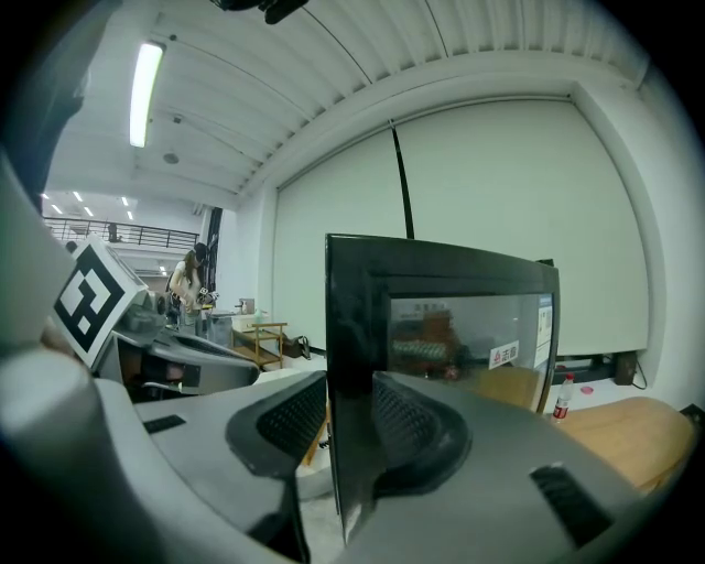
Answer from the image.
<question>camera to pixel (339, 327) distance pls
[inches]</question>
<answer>3.9 inches</answer>
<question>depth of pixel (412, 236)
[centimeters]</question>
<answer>109.0 centimeters</answer>
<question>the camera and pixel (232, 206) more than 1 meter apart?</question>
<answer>Yes</answer>
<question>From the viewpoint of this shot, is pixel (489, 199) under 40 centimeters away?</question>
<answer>No</answer>
